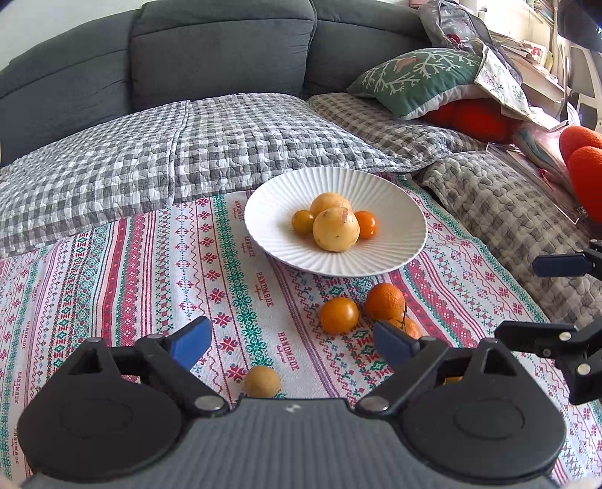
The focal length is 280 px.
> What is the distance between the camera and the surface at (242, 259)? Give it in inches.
12.2 in
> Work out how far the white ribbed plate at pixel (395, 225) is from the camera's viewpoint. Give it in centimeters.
32.6 cm
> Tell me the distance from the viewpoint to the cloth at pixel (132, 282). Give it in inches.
11.2 in
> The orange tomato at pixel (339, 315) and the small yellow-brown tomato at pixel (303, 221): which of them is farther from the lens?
The small yellow-brown tomato
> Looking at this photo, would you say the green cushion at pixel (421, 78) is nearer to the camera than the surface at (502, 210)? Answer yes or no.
No
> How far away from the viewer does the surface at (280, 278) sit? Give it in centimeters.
28.8 cm
